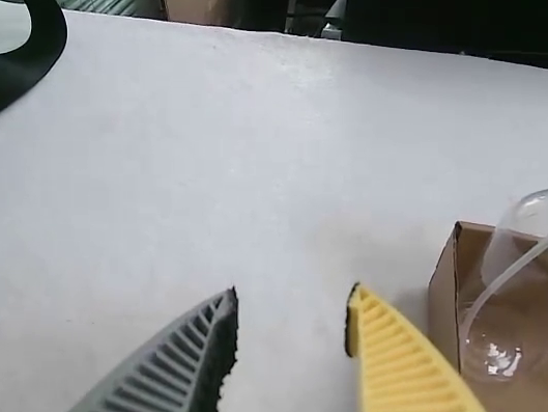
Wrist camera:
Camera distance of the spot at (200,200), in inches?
It's roughly 12.5 in from the lens.
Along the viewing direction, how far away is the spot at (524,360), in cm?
Close to 22.3 cm.
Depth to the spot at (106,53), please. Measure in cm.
I'd estimate 44.3 cm.
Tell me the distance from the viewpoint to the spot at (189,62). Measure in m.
That's 0.437 m.
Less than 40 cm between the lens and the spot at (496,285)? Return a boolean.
True
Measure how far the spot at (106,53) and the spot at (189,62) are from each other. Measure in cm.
I'd say 8.0 cm.
